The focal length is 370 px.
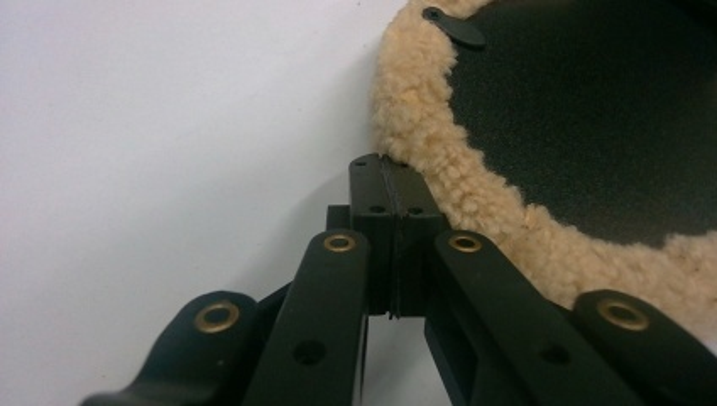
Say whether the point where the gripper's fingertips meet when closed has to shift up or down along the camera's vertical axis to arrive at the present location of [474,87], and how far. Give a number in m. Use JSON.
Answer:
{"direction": "up", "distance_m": 0.036}

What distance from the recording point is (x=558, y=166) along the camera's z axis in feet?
0.38

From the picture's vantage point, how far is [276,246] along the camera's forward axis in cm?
10.6

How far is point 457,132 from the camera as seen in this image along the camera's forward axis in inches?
4.47

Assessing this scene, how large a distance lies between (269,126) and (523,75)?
9.5cm

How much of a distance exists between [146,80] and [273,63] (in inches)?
1.74

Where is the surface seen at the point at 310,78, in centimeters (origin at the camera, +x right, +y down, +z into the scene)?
(-1.8, -4.6, 13.5)

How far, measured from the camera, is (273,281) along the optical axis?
10.2 centimetres

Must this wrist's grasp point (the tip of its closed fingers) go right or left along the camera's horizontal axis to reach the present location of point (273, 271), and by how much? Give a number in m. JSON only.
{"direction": "left", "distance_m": 0.029}

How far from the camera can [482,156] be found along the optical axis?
0.11 metres

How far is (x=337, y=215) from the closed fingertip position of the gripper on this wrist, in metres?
0.02

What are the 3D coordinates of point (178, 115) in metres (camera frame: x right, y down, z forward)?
(-0.060, -0.029, 0.122)

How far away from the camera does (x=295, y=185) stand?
115 millimetres

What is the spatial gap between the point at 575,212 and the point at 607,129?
4.3cm

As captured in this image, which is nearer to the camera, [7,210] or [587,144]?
[7,210]

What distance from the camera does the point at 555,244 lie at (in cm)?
10.1

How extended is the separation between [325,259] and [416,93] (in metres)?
0.07

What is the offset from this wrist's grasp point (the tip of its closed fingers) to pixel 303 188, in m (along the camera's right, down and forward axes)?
(-0.022, 0.000, 0.007)

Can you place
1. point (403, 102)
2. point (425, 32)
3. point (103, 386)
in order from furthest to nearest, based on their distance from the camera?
point (425, 32) → point (403, 102) → point (103, 386)

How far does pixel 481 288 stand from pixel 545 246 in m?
0.05

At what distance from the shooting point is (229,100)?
127mm

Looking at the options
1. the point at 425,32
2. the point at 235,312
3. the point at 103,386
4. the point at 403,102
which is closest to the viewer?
the point at 235,312

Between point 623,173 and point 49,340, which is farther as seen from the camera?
point 623,173

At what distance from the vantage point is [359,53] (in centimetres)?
14.3

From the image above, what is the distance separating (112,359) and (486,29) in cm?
16.4

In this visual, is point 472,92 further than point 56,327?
Yes

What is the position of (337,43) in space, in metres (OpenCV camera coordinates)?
(-0.008, -0.063, 0.144)
